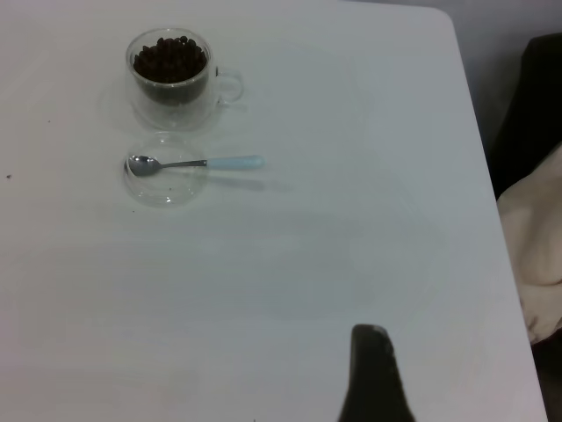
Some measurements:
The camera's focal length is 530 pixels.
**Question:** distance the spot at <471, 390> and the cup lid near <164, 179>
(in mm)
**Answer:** around 348 mm

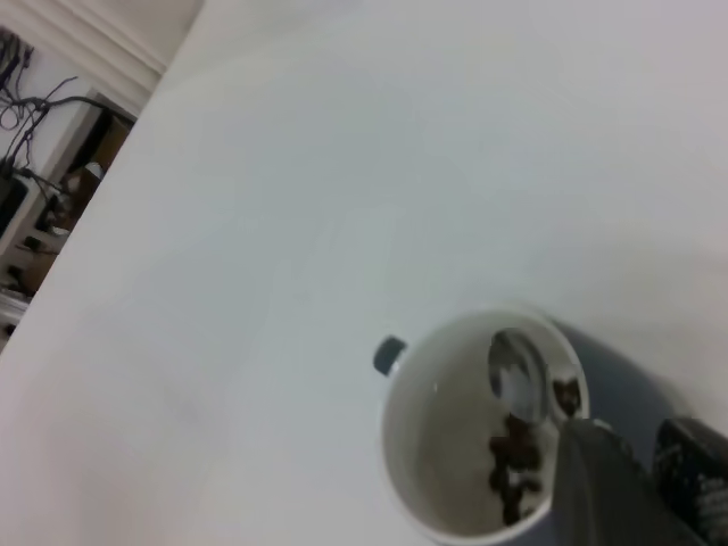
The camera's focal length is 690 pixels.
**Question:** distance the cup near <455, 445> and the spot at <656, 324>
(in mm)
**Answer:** around 107 mm

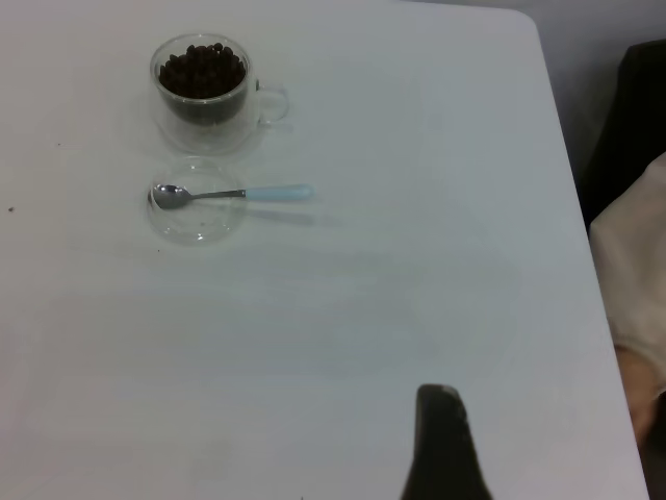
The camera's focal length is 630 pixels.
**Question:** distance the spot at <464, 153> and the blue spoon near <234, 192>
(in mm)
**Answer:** around 222 mm

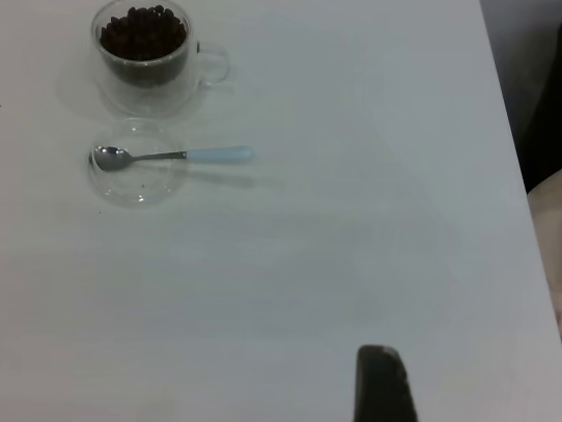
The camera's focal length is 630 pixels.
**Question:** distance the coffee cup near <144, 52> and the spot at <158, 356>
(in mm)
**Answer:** around 261 mm

